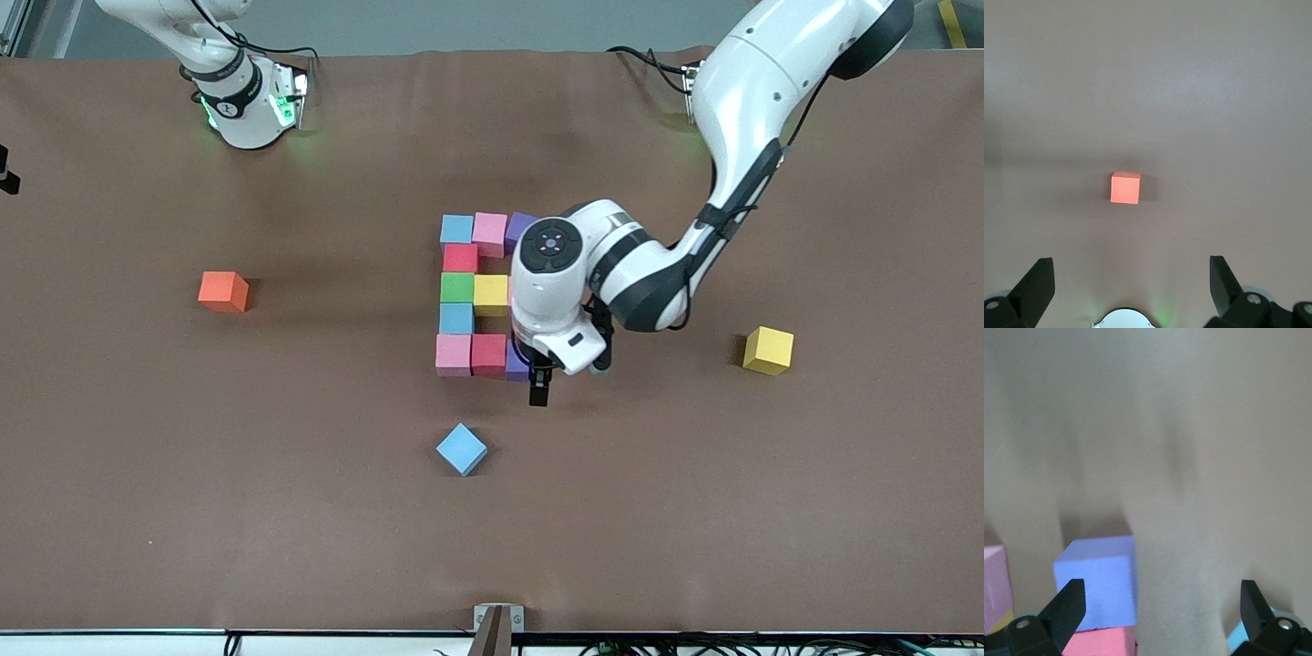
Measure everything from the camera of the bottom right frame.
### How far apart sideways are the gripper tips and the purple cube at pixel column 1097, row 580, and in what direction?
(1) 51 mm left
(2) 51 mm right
1

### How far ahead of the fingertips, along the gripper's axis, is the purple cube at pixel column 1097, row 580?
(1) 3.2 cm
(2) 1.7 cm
1

